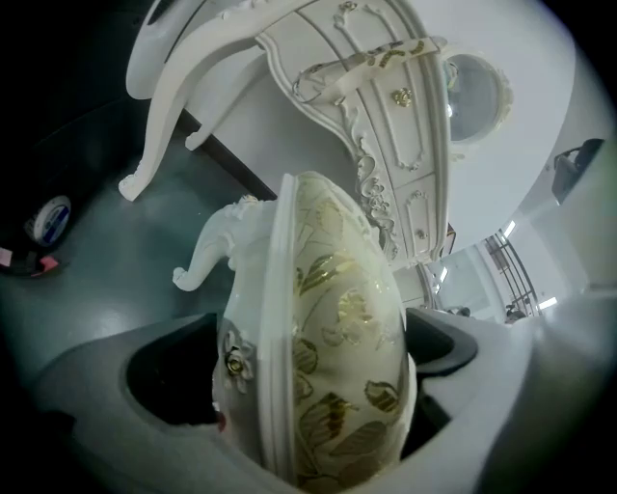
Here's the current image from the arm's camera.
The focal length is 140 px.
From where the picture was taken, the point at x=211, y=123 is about 52.5 cm away.
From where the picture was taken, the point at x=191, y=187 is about 55.8 cm away.
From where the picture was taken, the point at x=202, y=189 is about 62.1 cm away.
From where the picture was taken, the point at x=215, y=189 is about 70.0 cm away.
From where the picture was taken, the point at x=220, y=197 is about 71.3 cm away.
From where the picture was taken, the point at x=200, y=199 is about 58.9 cm away.
